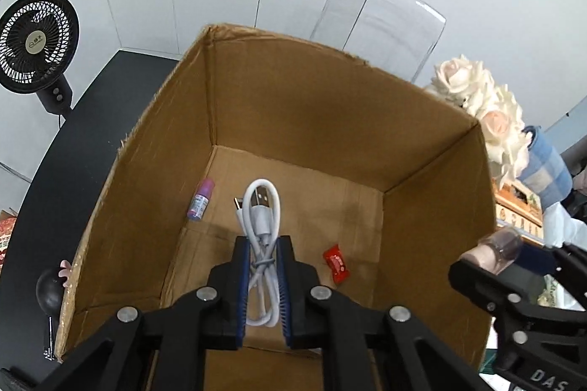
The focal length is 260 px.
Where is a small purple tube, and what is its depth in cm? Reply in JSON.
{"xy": [201, 200], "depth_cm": 32.2}
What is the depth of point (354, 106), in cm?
23.8
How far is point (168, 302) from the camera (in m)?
0.281
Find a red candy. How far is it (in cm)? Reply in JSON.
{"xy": [336, 263], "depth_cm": 30.7}
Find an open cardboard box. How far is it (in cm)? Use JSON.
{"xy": [298, 101], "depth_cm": 25.4}
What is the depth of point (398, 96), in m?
0.207
